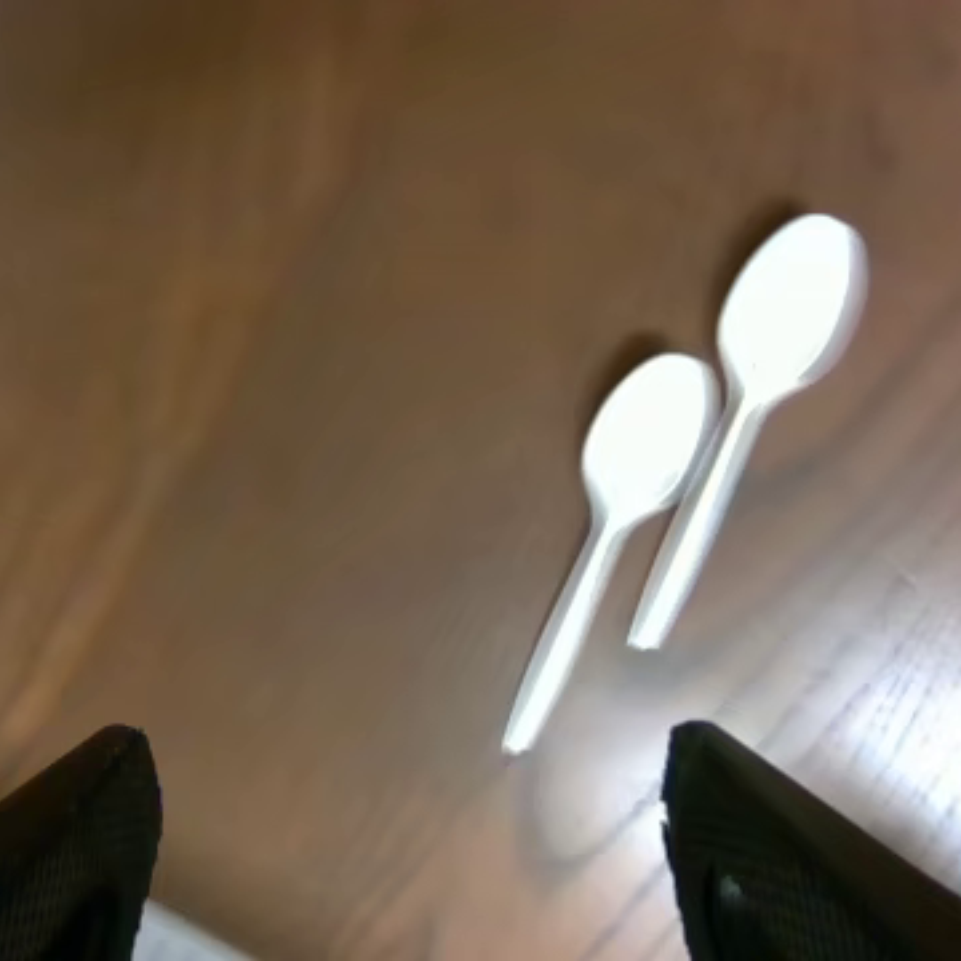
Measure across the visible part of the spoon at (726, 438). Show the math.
Real size ≈ 17.0 cm
Edge pixels: (627, 638), (836, 220)
Size in the image = √((836 − 627)² + (638 − 220)²) = 467 px
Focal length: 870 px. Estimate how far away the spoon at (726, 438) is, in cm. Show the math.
Distance = focal length × real size / size in the image = 870 × 17.0 / 467 = 31.7 cm
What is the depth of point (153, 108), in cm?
34.0
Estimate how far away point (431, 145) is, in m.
0.324
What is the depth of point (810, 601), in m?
0.325
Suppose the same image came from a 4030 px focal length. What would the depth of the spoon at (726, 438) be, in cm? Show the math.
Distance = focal length × real size / size in the image = 4030 × 17.0 / 467 = 146.7 cm
